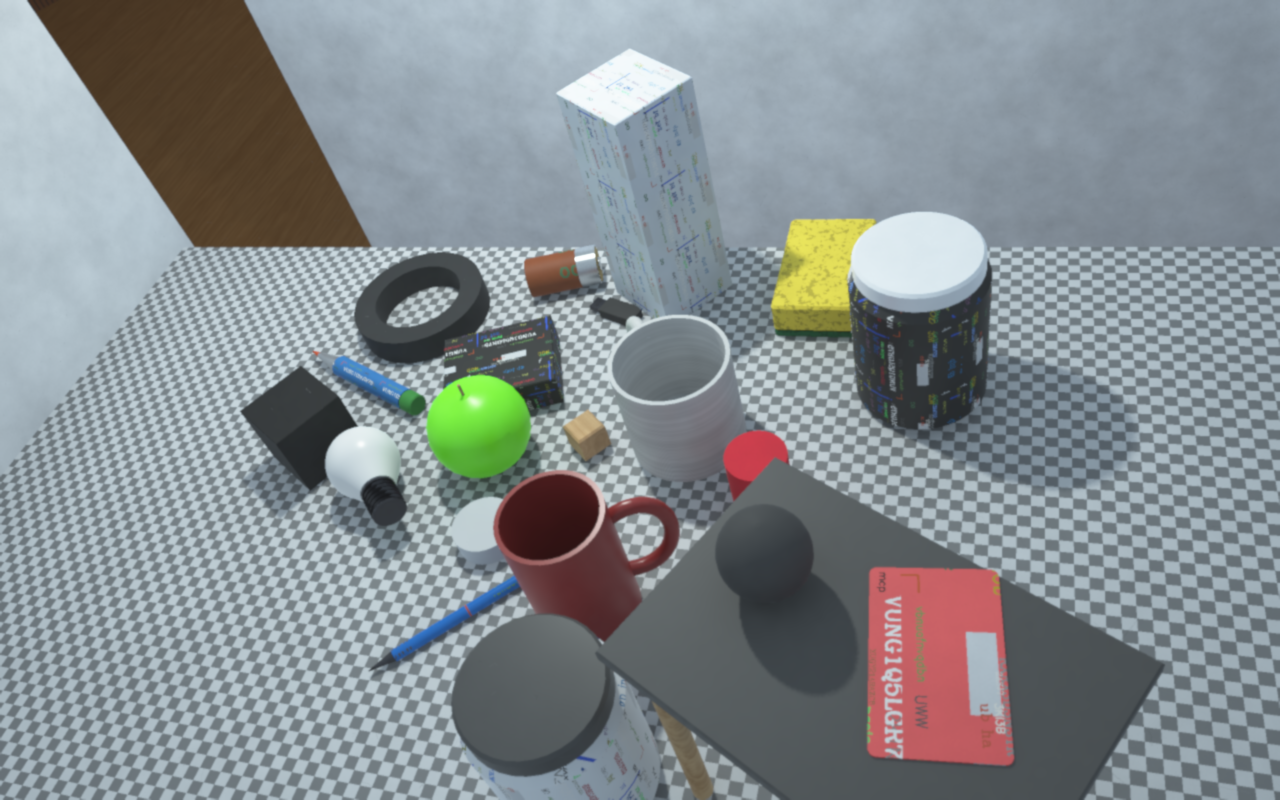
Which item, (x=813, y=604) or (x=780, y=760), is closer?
(x=780, y=760)

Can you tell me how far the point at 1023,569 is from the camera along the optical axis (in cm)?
60.6

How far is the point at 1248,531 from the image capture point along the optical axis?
0.59 metres

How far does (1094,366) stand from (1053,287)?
0.08 meters

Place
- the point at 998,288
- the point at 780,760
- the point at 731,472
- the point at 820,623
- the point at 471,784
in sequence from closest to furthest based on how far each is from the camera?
1. the point at 780,760
2. the point at 820,623
3. the point at 471,784
4. the point at 731,472
5. the point at 998,288

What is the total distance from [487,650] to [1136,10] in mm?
808

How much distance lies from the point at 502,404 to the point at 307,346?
276 millimetres

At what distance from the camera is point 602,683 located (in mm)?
488

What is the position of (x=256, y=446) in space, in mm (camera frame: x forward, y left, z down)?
(822, 310, 38)

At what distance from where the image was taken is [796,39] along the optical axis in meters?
1.01

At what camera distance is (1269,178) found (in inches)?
39.32

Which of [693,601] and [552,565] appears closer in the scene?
[693,601]

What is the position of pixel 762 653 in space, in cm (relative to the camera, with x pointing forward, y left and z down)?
(43.5, -5.2, 10.8)

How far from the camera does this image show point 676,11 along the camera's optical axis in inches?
40.23

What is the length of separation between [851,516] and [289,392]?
0.47 meters

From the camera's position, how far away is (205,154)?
2.49 meters

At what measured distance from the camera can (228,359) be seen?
0.91 m
